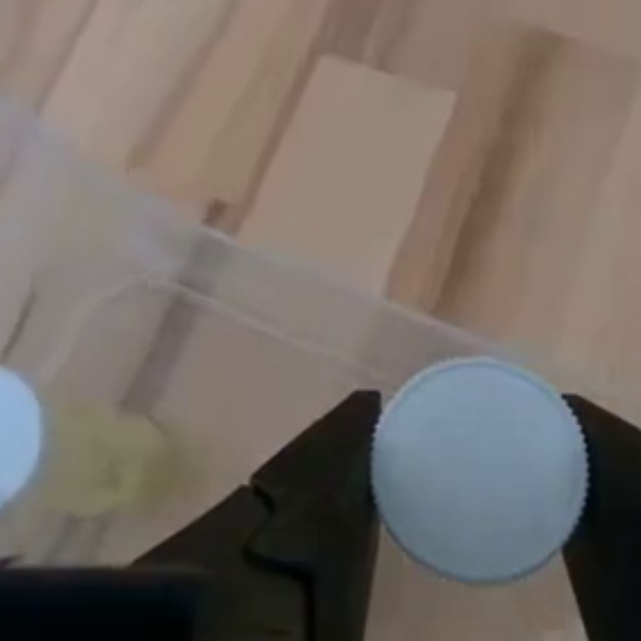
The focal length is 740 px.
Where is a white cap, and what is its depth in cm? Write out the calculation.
Location: (480, 458)
Opposite edges: (470, 361), (490, 580)
Size in the image = √((490 - 470)² + (580 - 361)²) = 220 px
Real size ≈ 2.7 cm
Distance from the camera = focal length × real size / size in the image = 740 × 2.7 / 220 = 9.1 cm
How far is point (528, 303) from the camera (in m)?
0.191
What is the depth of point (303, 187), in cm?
20.3
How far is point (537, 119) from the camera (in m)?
0.204
